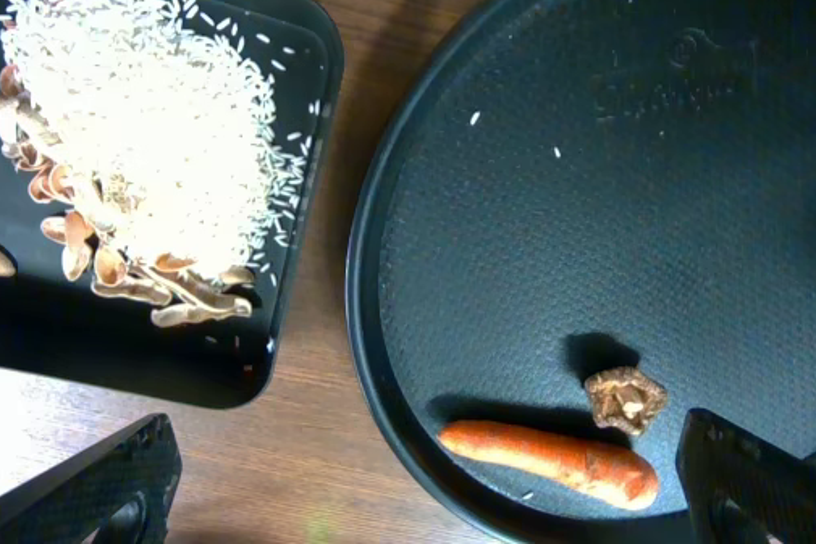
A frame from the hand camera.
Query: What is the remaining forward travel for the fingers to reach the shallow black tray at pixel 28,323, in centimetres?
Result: 15.0 cm
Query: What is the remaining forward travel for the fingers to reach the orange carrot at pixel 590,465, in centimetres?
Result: 14.0 cm
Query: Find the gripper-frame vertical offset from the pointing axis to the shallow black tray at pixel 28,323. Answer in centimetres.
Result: 7.5 cm down
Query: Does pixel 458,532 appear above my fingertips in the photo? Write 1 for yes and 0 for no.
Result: 0
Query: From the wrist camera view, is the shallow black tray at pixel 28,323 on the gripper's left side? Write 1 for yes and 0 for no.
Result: 1
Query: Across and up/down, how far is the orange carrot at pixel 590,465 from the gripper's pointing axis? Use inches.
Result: 3.5 in to the right; 6.4 in down
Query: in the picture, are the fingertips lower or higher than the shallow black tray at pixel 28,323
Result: lower
